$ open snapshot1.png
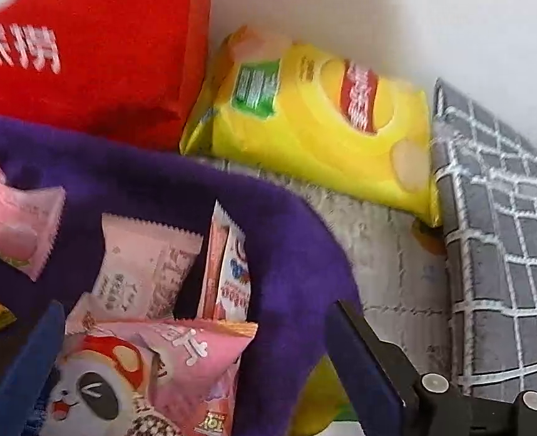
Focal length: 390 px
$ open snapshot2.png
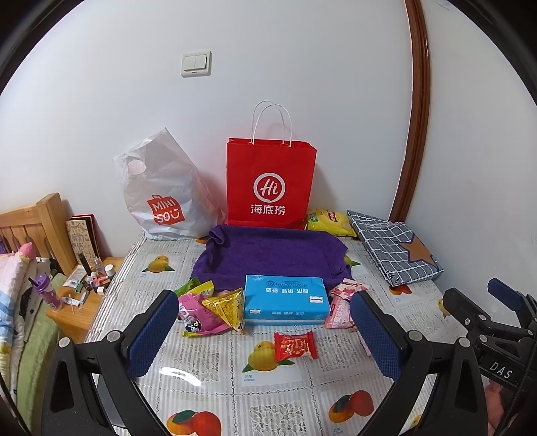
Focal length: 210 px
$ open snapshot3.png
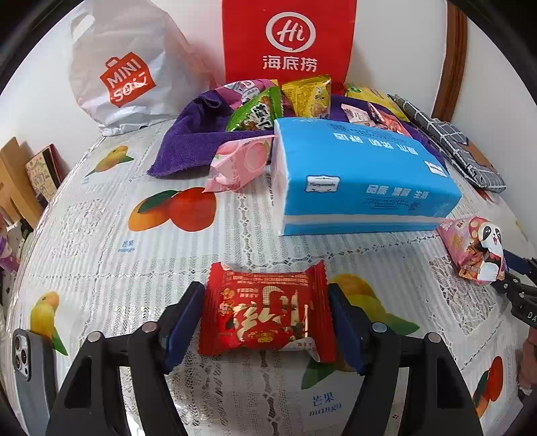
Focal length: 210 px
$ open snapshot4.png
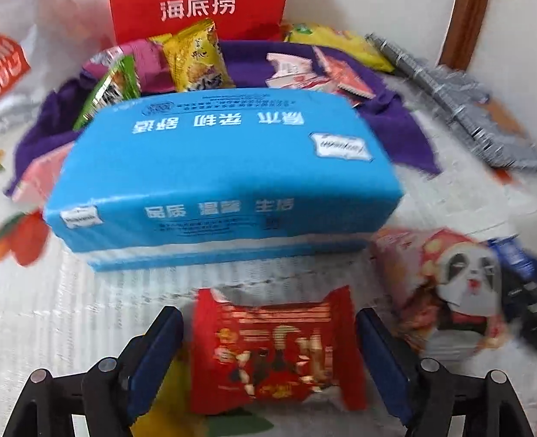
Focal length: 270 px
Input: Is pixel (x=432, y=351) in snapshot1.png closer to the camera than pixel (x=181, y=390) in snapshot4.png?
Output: No.
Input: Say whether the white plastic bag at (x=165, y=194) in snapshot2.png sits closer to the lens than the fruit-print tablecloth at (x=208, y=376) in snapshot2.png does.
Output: No.
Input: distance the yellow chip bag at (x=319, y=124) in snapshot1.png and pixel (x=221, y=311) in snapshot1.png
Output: 5.1 inches.
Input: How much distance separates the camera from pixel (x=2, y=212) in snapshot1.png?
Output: 6.8 inches.
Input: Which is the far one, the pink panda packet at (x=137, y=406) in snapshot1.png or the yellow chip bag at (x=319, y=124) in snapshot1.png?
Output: The yellow chip bag.
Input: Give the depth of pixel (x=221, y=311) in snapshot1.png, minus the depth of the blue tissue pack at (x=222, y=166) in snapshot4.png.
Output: 2.9 inches.
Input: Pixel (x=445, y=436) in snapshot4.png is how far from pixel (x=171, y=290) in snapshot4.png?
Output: 5.0 inches.
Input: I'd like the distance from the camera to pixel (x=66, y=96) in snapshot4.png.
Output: 7.6 inches.
